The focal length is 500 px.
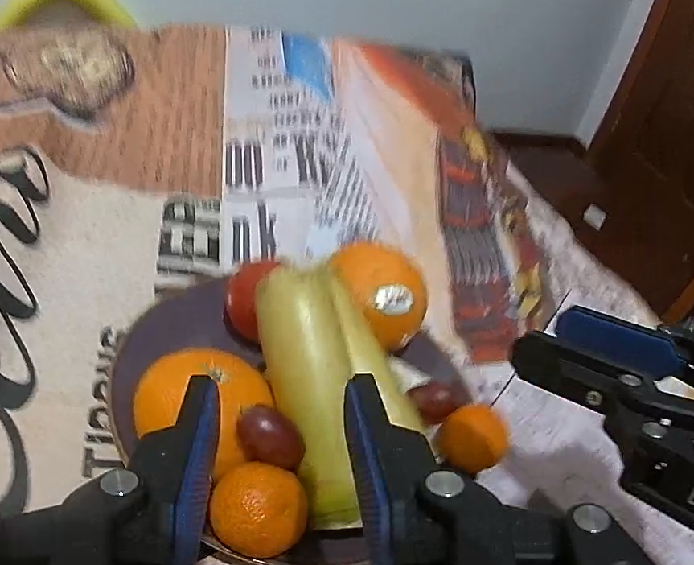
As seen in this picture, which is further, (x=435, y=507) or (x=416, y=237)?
(x=416, y=237)

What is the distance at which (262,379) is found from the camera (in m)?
0.208

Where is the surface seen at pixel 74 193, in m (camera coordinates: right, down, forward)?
(-0.191, -0.062, 0.307)

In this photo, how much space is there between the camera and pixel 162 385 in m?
0.186

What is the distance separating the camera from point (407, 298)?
270mm

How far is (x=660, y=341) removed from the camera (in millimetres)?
164

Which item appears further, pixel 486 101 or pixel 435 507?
pixel 486 101

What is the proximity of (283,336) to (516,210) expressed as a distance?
326 millimetres

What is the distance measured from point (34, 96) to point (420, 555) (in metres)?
0.410

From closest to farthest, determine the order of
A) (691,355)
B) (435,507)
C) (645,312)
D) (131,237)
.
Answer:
1. (435,507)
2. (691,355)
3. (131,237)
4. (645,312)

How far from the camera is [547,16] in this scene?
1.523 metres

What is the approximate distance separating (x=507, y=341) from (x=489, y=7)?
4.840 feet

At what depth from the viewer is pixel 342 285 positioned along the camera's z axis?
0.249m

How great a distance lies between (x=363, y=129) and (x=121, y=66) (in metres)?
0.240

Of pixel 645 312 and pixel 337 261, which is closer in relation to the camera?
pixel 337 261

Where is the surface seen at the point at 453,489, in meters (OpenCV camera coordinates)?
(0.019, 0.036, 0.079)

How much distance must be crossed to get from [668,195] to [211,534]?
2.133 metres

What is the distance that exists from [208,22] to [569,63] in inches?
57.04

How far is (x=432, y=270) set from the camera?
36.5 centimetres

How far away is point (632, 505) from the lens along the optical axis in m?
0.259

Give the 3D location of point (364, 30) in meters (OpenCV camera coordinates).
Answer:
(0.068, -0.727, 1.309)

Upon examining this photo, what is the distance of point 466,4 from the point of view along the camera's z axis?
4.486ft

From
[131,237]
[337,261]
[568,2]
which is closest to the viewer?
[337,261]
